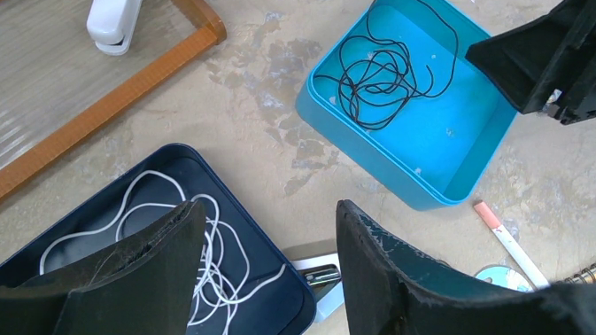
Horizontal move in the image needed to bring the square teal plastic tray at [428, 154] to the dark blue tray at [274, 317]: left.
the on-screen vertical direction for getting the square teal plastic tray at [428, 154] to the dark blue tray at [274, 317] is down
